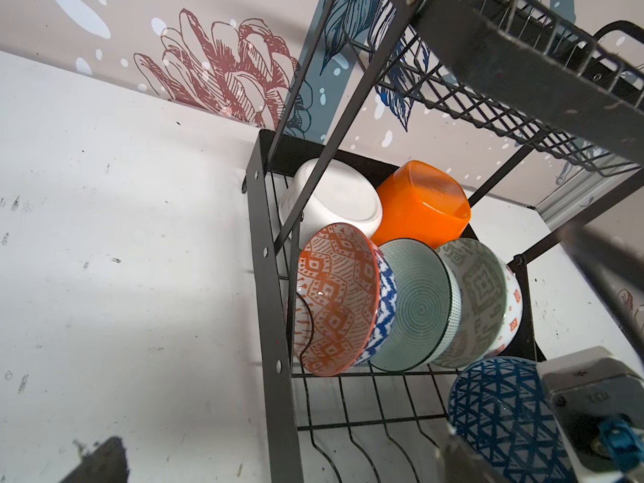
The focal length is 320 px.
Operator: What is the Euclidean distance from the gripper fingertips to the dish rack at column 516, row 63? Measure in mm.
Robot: about 150 mm
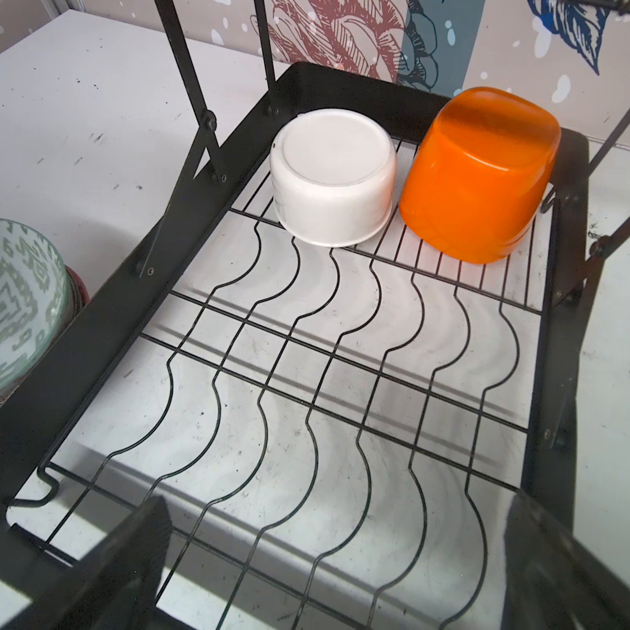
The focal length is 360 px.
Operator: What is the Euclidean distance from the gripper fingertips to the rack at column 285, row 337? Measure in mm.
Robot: about 182 mm
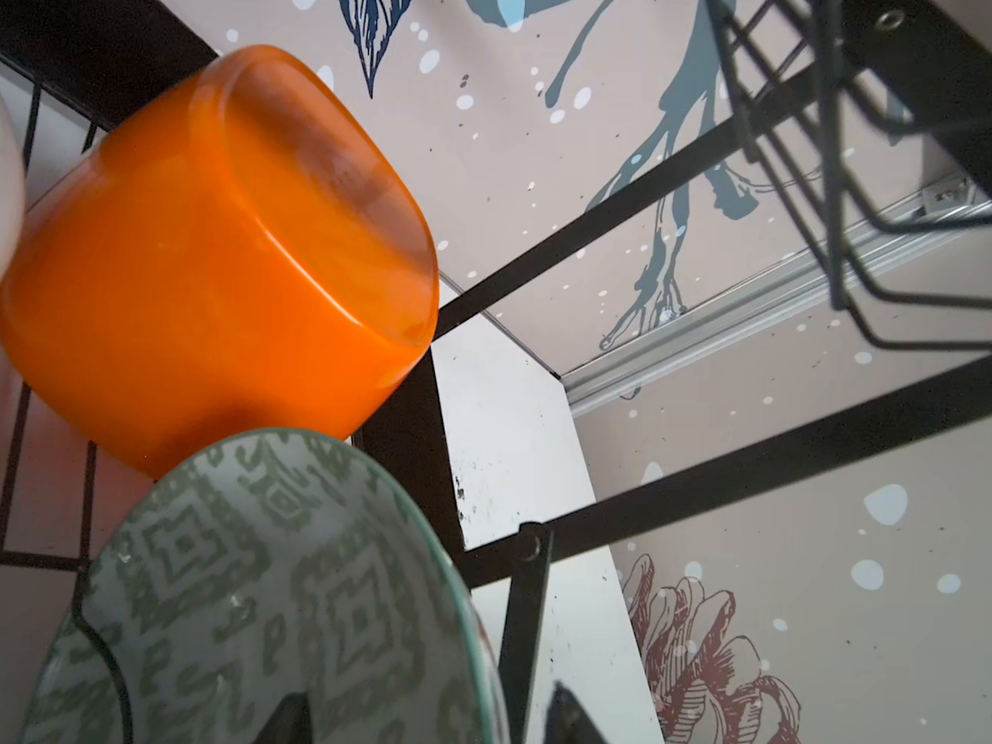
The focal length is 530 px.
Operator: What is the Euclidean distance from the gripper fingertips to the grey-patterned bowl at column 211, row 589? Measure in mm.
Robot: about 68 mm
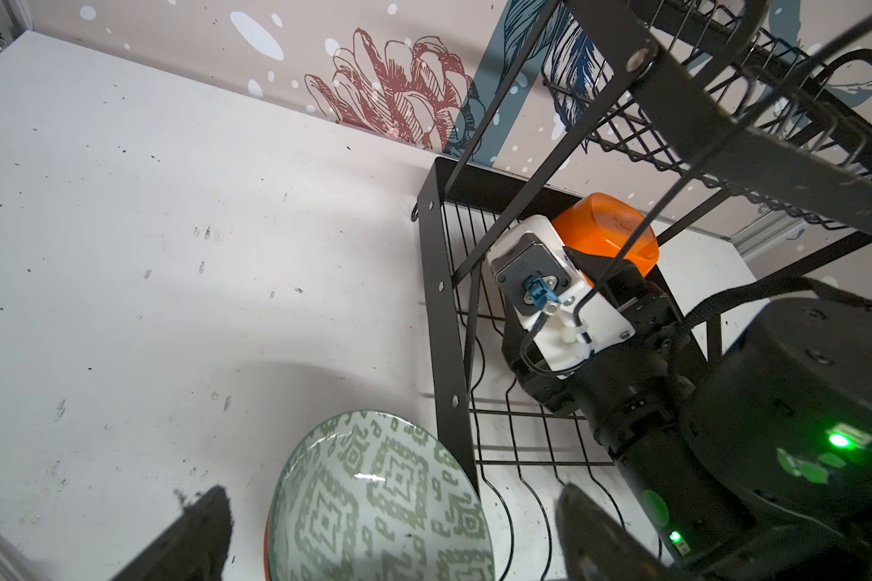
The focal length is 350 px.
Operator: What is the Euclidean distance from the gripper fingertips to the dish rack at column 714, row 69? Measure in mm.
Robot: about 179 mm
